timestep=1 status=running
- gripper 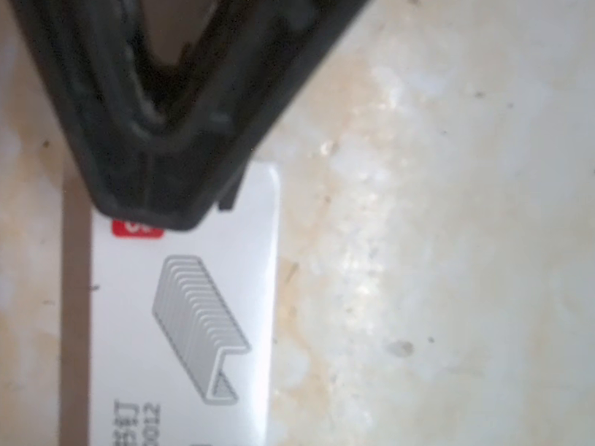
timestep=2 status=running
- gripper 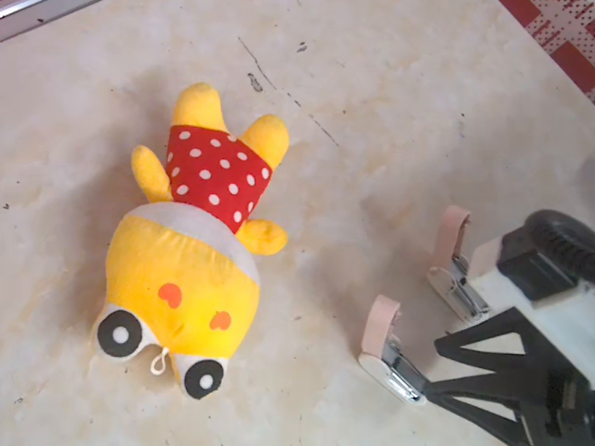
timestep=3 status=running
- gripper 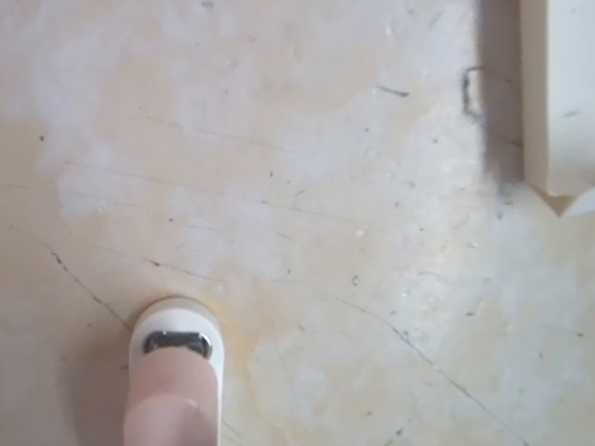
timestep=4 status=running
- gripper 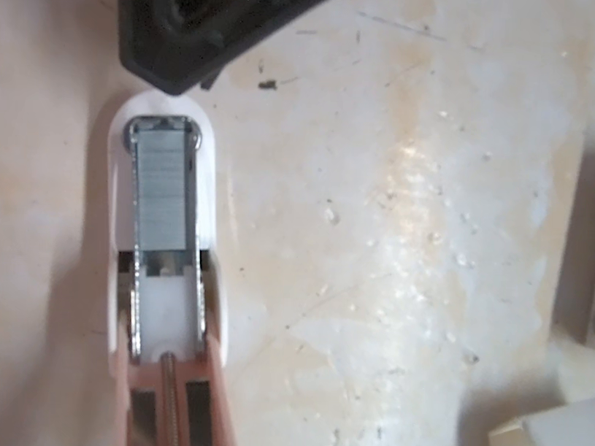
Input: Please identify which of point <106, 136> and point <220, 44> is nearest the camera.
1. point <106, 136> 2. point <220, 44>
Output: 2. point <220, 44>
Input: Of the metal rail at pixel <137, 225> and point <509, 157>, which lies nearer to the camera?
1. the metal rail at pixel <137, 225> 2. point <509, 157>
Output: 1. the metal rail at pixel <137, 225>
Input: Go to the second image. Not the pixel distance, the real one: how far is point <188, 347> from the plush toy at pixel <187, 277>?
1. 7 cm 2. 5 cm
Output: 2. 5 cm
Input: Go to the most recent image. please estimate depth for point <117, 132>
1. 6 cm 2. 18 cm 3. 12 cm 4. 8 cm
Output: 3. 12 cm
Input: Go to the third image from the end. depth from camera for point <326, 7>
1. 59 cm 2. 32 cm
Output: 1. 59 cm
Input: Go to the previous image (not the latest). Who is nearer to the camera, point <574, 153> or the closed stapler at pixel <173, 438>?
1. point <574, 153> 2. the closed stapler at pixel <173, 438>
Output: 2. the closed stapler at pixel <173, 438>
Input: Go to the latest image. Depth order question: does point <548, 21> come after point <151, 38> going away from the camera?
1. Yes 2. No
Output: 1. Yes
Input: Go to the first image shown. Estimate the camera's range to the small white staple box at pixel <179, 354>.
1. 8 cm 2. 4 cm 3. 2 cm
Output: 1. 8 cm
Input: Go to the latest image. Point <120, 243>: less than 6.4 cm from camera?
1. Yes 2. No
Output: 2. No
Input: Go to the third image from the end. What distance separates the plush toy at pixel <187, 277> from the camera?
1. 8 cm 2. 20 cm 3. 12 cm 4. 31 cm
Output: 4. 31 cm
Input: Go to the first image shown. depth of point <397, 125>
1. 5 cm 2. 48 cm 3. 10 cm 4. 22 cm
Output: 3. 10 cm
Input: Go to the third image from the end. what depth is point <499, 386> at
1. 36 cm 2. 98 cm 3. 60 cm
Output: 1. 36 cm
